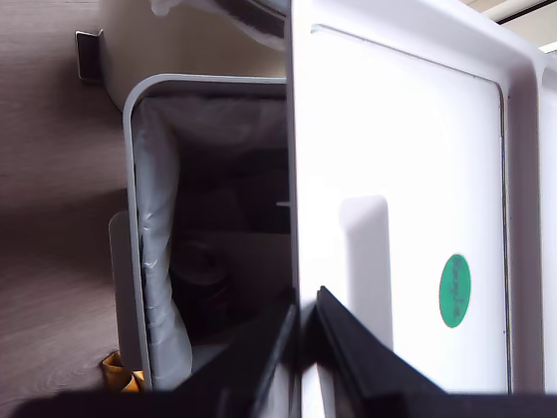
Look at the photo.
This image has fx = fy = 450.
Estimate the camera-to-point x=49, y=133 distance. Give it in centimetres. About 85.2 centimeters.
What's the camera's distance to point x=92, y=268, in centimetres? About 88.5 centimeters.
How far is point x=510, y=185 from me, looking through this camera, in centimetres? About 26.6 centimeters.
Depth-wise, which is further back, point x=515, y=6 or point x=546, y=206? Point x=515, y=6.
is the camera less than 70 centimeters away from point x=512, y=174 Yes.
